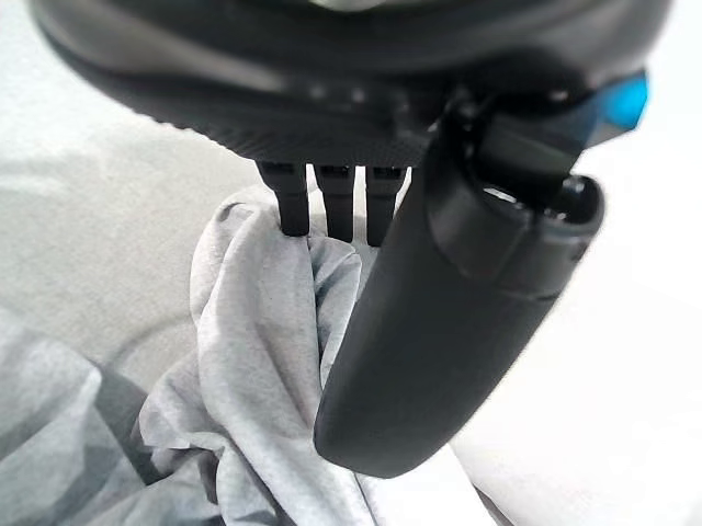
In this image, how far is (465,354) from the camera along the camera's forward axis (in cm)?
6.0

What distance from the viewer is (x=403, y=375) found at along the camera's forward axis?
2.61 inches

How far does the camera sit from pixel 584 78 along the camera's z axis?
0.046 meters

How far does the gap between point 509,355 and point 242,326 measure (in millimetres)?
89

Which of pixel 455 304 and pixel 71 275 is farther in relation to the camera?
pixel 71 275

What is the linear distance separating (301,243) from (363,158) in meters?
0.077

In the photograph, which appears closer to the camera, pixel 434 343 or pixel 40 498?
pixel 434 343

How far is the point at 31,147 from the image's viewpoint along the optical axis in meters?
0.174

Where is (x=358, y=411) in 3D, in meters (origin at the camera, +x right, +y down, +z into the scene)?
(-0.002, 0.031, 0.076)

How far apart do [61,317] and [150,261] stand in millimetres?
42

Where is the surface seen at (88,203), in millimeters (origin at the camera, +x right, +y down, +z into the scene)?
(-141, -37, 168)

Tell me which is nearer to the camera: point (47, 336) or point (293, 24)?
point (293, 24)

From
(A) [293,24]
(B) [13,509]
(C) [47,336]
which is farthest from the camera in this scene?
(C) [47,336]

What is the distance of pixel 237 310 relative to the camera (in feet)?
0.390

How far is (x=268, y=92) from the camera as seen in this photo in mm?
50

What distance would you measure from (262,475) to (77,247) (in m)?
0.143

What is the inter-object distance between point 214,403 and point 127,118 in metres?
0.188

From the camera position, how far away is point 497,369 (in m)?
0.063

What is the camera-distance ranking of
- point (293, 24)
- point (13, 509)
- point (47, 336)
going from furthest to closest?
point (47, 336) > point (13, 509) > point (293, 24)

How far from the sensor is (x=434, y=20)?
4.3 centimetres

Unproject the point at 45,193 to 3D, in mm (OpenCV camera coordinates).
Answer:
(-161, -41, 165)

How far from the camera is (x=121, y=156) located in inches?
7.24

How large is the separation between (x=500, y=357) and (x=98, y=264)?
7.18 inches
